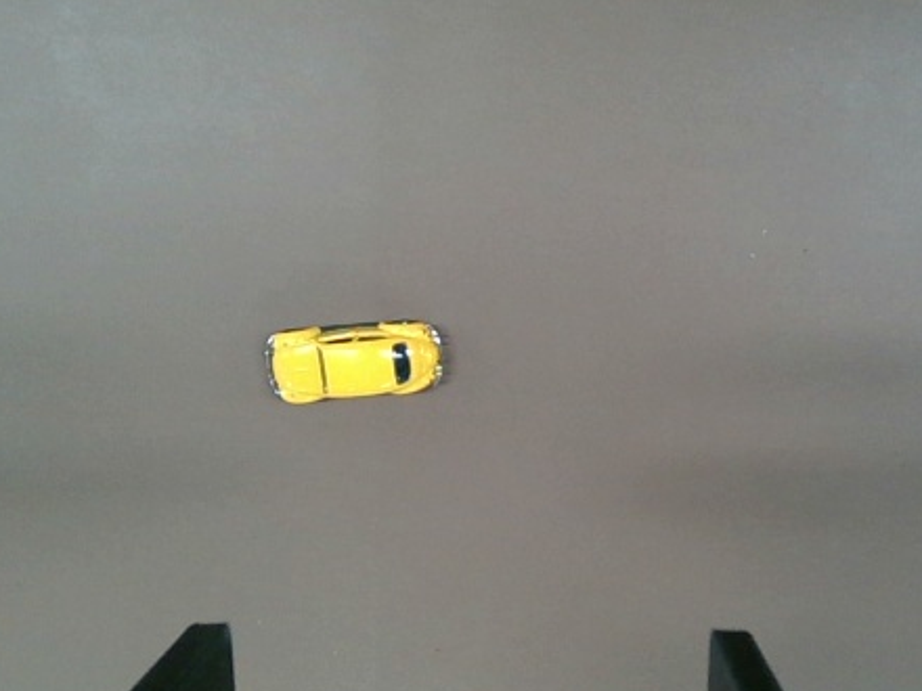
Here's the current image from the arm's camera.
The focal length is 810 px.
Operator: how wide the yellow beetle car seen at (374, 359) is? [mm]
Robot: ~44 mm
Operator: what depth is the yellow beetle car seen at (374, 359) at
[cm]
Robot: ~49.6 cm
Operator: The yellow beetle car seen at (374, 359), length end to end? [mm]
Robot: ~109 mm
